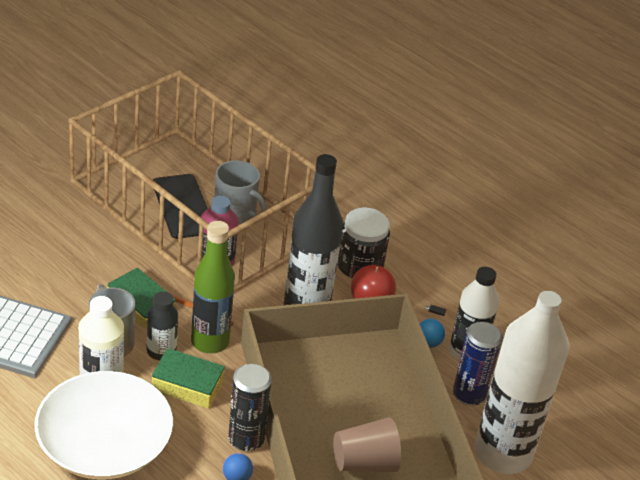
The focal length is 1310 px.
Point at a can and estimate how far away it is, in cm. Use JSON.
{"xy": [249, 407], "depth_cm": 181.0}
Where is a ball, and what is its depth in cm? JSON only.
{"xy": [238, 467], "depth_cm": 180.5}
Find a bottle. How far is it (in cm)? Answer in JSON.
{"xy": [315, 240], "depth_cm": 196.8}
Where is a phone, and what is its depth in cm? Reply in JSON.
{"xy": [187, 195], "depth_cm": 227.9}
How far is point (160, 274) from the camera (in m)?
2.135
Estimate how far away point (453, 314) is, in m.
2.136
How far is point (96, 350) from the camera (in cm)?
187.3
